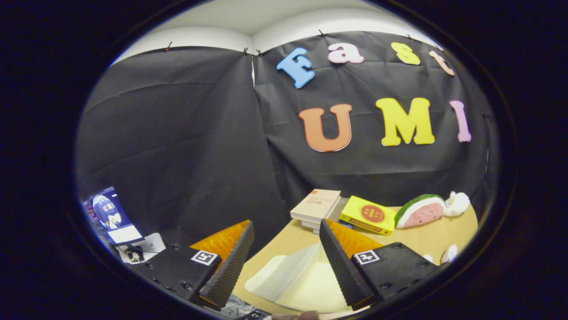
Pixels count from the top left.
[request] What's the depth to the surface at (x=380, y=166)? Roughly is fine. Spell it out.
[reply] Six hundred ninety-nine millimetres
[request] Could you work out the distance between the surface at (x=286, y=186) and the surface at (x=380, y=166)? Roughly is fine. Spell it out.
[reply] Six hundred fifty-three millimetres
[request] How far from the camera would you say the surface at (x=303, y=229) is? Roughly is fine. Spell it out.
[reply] Six hundred sixteen millimetres
